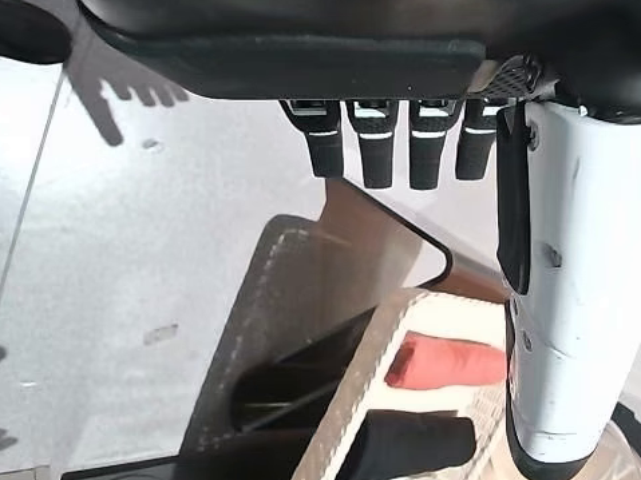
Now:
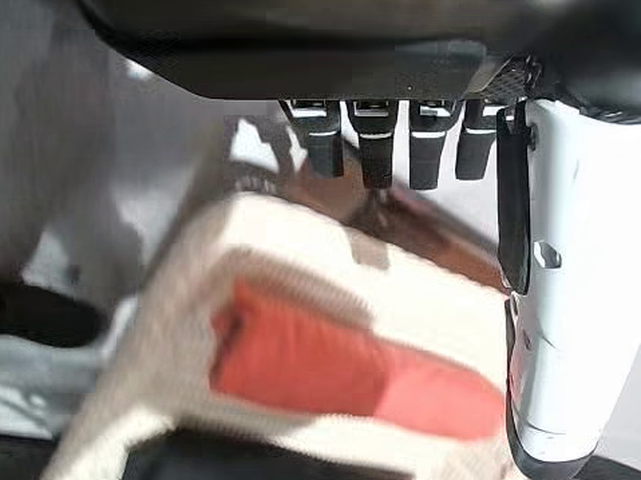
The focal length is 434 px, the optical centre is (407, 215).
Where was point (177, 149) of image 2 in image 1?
[240, 220]
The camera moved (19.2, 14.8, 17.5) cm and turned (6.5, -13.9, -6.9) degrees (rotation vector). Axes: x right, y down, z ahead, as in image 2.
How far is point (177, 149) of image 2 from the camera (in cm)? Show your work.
Same point in image 1: (240, 220)
Lens distortion: small
Corrected for the turn = (240, 220) rotated by (-6.5, 13.9, 6.9) degrees = (350, 255)
Disparity in x = 350 − 177 = 173 px
Pixels from centre = 350 − 407 = -57 px
Depth = (focal length × move right − pixels from centre × move ahead) / disparity = (434 × 19.2 − (-57) × 17.5) / 173 = (8332.8 − (-997.5)) / 173 = 9330.3 / 173 = 53.9 cm
